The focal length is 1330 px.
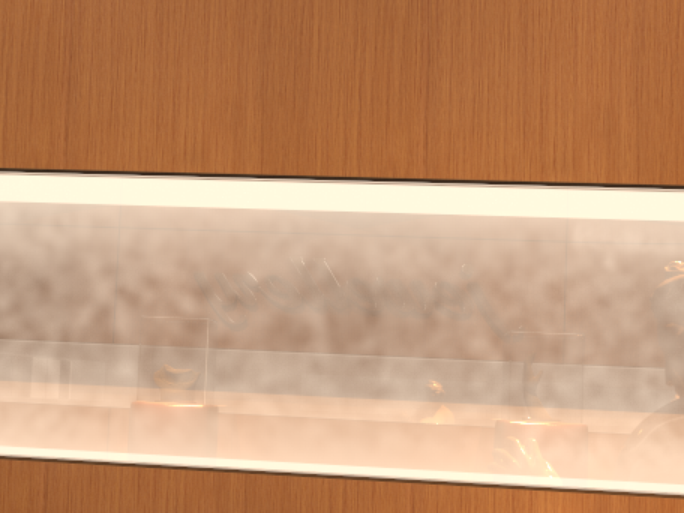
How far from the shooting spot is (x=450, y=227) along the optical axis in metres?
1.83

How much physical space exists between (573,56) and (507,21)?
0.10 m

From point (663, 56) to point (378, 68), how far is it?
1.23 ft

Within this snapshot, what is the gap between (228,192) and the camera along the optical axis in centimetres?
184

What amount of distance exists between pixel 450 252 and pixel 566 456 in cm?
31

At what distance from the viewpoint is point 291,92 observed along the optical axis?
185 centimetres

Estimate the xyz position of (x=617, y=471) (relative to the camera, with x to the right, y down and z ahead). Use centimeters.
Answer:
(36, 28, 179)

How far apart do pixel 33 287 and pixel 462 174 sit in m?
0.61

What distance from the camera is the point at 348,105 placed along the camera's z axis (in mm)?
1842

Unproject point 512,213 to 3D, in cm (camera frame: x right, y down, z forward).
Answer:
(23, -6, 183)

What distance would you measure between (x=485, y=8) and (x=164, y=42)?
44cm

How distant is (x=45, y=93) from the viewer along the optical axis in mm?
1856

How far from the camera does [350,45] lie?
72.9 inches

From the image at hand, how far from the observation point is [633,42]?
1842mm

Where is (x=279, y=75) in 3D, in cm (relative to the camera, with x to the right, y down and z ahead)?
(-9, -25, 185)

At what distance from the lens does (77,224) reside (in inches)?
72.4

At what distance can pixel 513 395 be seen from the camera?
1.80 m

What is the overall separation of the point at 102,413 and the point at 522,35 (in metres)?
0.77
